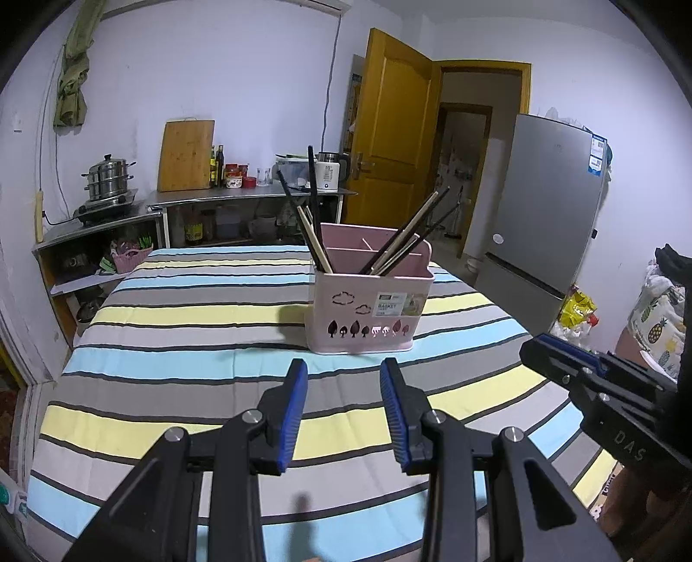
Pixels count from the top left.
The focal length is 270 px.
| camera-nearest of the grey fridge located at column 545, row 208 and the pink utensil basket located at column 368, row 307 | the pink utensil basket |
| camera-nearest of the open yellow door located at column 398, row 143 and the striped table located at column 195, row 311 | the striped table |
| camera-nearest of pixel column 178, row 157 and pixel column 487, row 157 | pixel column 178, row 157 |
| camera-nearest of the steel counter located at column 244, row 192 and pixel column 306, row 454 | pixel column 306, row 454 |
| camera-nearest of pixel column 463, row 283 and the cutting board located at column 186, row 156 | pixel column 463, row 283 |
